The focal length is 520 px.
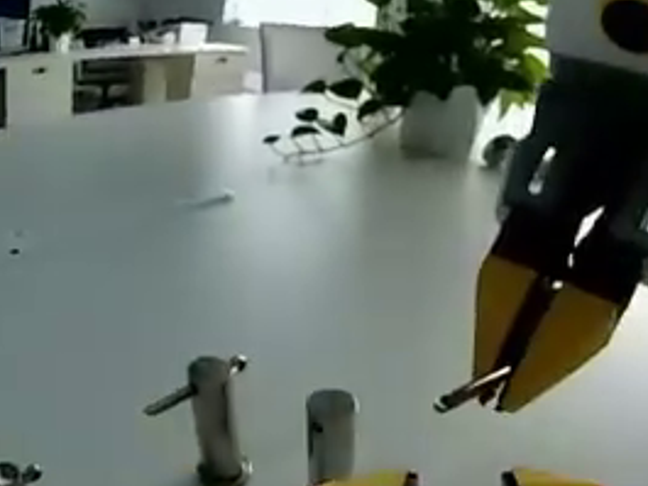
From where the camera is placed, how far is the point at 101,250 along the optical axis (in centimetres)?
44.3

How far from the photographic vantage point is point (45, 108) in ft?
8.111

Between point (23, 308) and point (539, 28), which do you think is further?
point (539, 28)

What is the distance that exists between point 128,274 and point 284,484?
24.2 cm

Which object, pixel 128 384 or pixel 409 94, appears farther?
pixel 409 94

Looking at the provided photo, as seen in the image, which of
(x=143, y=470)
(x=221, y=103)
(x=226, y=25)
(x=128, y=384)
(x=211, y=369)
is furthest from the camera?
(x=226, y=25)

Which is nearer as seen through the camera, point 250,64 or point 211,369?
point 211,369

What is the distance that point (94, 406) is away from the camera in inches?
10.46

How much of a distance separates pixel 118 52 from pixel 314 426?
3.281 metres

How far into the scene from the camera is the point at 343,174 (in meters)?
0.707

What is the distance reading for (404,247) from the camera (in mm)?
500

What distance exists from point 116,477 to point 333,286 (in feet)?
0.779

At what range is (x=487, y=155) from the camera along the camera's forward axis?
83.7cm

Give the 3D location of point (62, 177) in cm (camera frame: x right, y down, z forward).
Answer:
(-35.2, -8.4, 62.0)

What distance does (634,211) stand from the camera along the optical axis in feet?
0.508

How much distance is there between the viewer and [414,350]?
1.115ft

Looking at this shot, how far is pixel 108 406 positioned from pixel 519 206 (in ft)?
0.790

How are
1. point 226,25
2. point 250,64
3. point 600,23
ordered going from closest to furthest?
point 600,23, point 250,64, point 226,25

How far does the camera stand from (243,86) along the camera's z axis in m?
3.514

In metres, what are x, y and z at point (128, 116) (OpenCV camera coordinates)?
(-0.414, -0.254, 0.995)

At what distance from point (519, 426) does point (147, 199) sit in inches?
18.13

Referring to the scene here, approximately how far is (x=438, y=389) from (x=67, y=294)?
286mm

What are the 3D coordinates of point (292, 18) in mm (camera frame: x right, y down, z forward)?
(-306, -1691, 3682)
